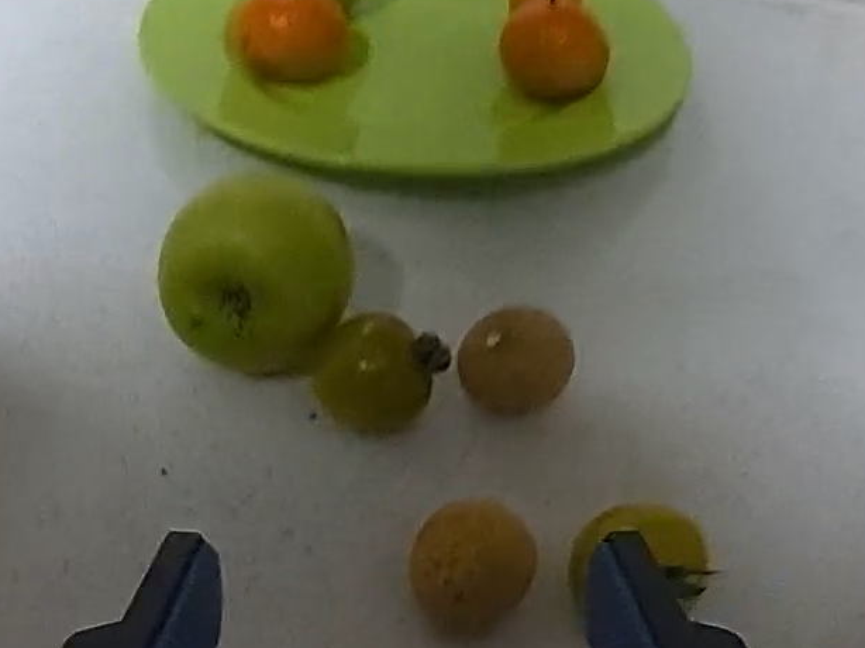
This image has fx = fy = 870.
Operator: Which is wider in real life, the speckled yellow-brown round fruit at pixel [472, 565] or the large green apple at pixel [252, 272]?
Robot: The large green apple.
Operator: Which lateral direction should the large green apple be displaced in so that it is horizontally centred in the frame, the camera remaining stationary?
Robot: Right.
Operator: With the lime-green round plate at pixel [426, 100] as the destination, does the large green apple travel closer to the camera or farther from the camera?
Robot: Farther.
